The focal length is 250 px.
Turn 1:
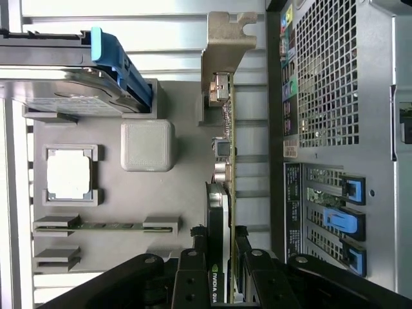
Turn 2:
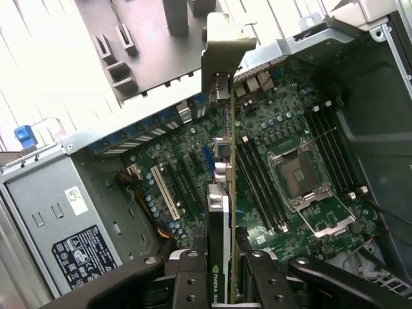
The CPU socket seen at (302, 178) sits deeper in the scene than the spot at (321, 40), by 138 mm.
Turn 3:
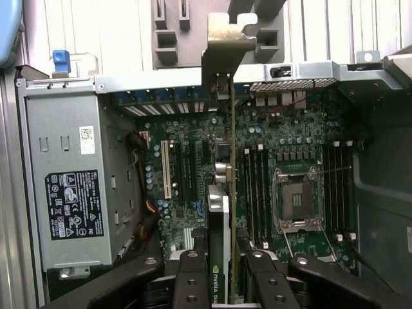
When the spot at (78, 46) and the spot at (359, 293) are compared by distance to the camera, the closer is the spot at (359, 293).
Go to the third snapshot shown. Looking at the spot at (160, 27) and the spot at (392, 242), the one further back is the spot at (160, 27).
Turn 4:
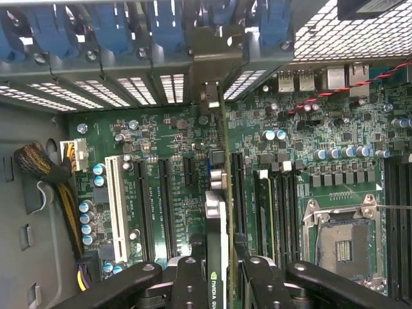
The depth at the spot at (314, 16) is 115 mm.
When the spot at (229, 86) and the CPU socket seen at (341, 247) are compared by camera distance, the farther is the CPU socket seen at (341, 247).
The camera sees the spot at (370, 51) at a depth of 173 mm.
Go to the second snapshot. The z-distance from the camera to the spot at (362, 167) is 390 mm.
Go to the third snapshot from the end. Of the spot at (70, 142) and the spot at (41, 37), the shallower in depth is the spot at (70, 142).
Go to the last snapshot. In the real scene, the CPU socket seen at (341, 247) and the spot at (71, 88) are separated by 251 mm, point to point.
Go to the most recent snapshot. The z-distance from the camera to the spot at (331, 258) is 232 mm.
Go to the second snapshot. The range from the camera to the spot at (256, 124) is 390 mm.
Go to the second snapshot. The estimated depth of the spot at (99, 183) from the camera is 278 mm.
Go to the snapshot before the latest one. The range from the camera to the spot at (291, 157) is 387 mm.
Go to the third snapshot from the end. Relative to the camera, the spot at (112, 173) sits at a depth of 325 mm.
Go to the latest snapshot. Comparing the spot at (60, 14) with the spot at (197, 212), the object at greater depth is the spot at (197, 212).
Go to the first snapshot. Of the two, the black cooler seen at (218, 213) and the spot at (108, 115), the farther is the spot at (108, 115).
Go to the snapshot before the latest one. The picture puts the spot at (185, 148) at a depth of 387 mm.
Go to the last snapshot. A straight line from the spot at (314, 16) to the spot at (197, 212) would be 164 mm long.
